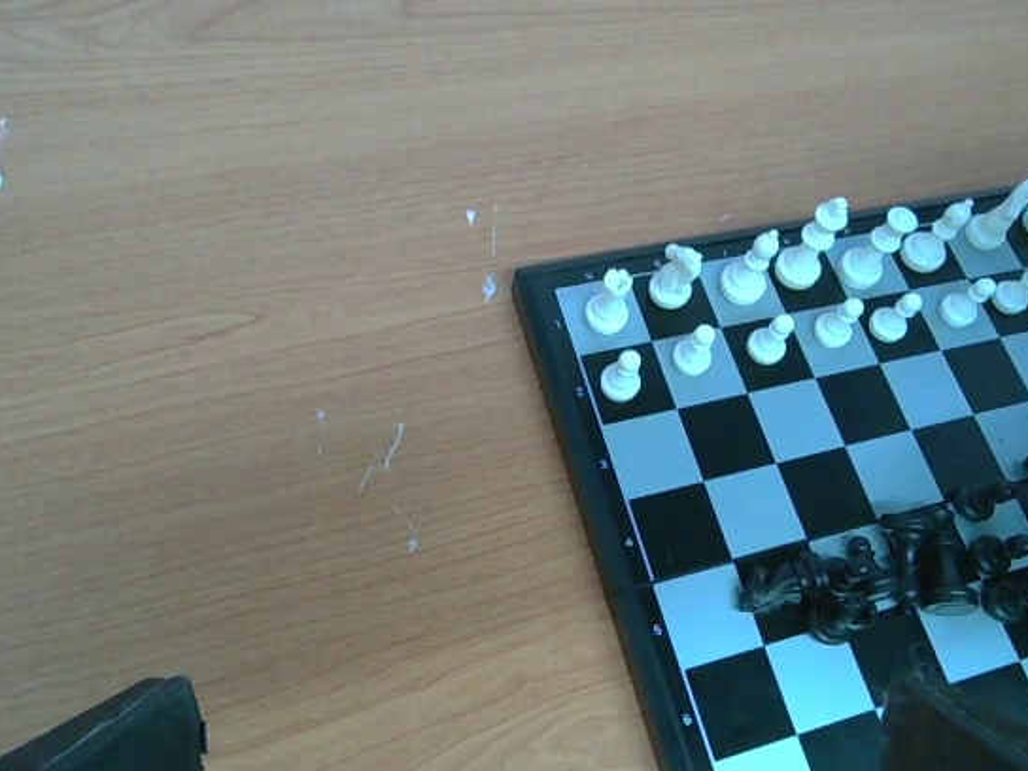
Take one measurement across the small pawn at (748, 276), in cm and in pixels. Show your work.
Physical size ≈ 3.0 cm
Edge pixels: (727, 298), (778, 247)
Size in the image = √((778 - 727)² + (298 - 247)²) = 72 px
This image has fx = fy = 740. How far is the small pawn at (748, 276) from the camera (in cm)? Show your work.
Depth = focal length × physical size / size in the image = 740 × 3.0 / 72 = 30.8 cm
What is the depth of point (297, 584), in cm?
27.0
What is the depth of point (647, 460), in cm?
28.6
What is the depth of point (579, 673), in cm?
26.9
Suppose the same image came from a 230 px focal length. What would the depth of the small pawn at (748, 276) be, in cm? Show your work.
Depth = focal length × physical size / size in the image = 230 × 3.0 / 72 = 9.6 cm
